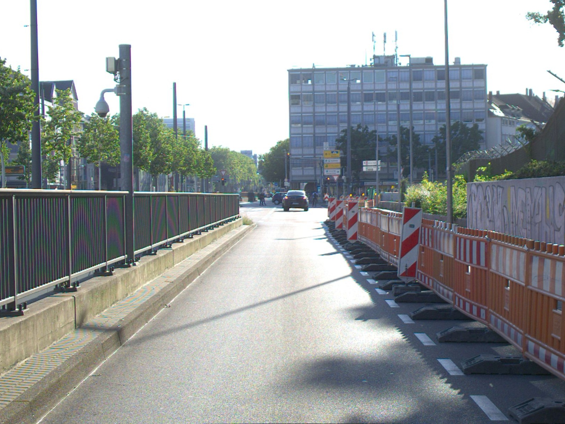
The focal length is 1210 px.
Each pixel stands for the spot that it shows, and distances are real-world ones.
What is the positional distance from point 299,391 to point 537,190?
15343 mm

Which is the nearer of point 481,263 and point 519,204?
point 481,263

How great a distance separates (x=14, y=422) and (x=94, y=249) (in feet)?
20.6

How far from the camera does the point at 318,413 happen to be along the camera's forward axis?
8.27 metres

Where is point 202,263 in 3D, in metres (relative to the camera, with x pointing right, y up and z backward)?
(-1.51, -0.96, -22.76)

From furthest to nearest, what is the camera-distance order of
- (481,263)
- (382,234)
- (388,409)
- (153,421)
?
1. (382,234)
2. (481,263)
3. (388,409)
4. (153,421)

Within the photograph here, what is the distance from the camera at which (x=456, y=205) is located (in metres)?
37.6

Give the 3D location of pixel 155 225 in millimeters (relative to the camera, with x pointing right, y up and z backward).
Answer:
(-2003, -211, -19058)

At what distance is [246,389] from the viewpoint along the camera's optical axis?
9.20 meters

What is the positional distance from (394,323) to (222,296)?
4.02 m

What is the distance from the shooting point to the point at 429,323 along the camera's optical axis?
13917mm

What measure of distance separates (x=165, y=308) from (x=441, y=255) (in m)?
4.26

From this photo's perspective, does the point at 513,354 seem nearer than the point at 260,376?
No

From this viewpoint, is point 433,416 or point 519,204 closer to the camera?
point 433,416

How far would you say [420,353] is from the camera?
37.7ft

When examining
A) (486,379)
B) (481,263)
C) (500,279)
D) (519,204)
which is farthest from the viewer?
(519,204)

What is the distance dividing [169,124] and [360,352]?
6587 centimetres

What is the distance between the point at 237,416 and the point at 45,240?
335 cm

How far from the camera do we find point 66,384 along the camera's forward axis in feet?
28.7

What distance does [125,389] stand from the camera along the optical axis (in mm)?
9157

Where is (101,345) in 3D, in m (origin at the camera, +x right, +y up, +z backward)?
(-1.58, -1.16, -10.60)

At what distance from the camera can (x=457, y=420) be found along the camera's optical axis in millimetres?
8111

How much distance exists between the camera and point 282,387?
30.6 ft
